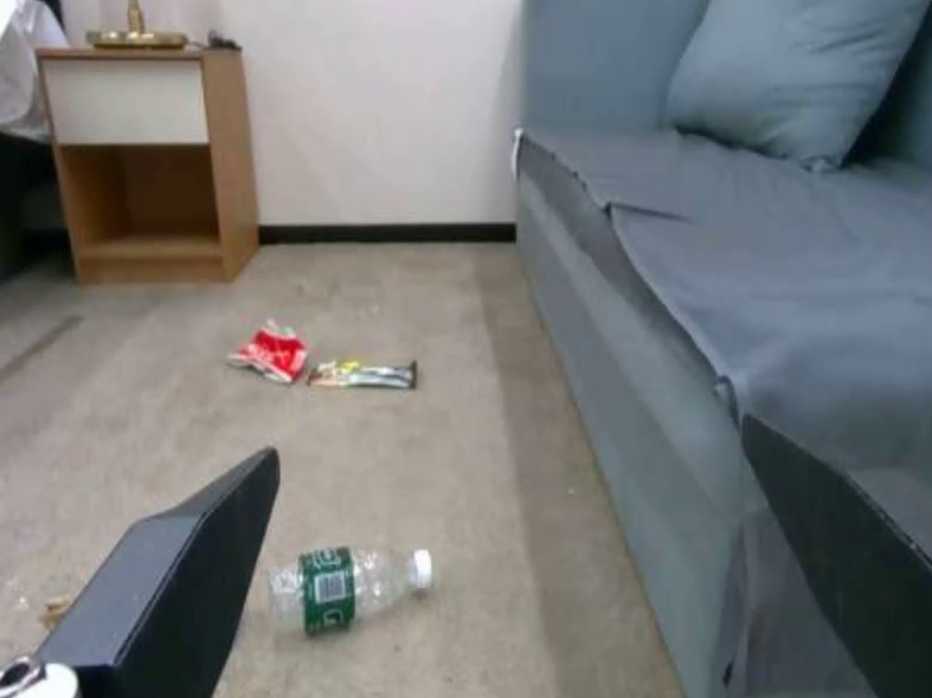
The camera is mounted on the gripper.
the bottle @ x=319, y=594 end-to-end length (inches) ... 6.9
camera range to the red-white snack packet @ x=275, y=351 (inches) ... 45.9
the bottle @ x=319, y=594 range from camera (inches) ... 24.1
